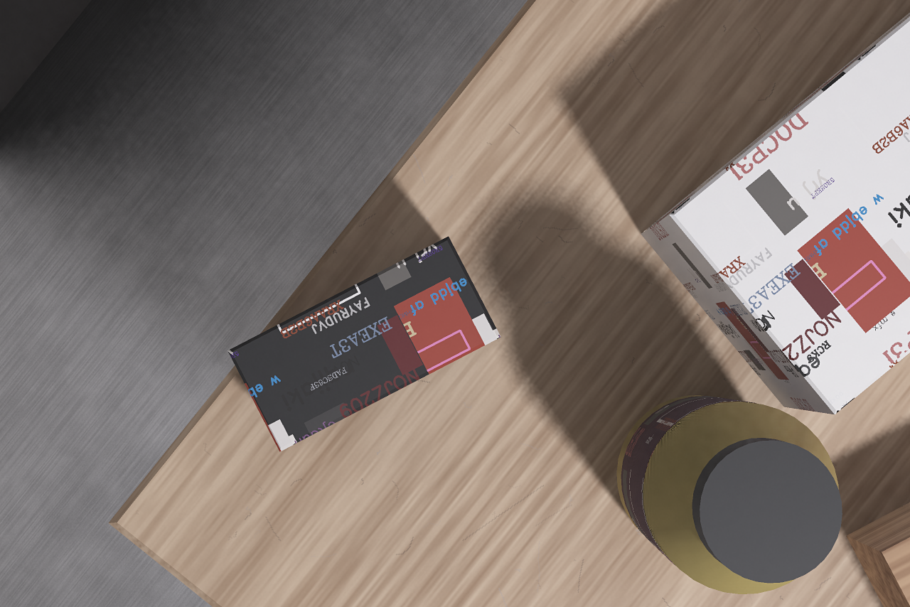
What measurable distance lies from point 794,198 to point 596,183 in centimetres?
8.4

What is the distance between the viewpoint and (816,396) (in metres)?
0.456

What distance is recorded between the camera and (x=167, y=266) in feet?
4.353

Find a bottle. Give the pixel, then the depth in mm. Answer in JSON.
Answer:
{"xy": [731, 492], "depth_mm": 398}

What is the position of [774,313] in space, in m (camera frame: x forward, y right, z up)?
(0.451, 0.076, -0.002)

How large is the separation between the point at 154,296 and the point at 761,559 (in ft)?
3.183

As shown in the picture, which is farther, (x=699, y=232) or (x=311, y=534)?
(x=311, y=534)

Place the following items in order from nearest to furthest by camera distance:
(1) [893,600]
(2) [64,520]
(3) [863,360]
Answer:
(3) [863,360] → (1) [893,600] → (2) [64,520]

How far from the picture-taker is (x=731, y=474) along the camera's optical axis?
0.398 metres

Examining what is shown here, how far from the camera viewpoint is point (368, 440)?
52.3 cm

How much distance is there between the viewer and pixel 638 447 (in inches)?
18.99

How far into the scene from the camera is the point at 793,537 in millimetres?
398

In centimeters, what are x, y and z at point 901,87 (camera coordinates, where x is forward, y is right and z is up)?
(45.3, 10.7, 5.2)

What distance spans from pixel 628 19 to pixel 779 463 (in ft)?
0.562

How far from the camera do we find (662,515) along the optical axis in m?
0.429

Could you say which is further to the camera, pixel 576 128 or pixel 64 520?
pixel 64 520

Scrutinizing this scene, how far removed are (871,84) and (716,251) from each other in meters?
0.055

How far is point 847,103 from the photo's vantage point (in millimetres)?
453
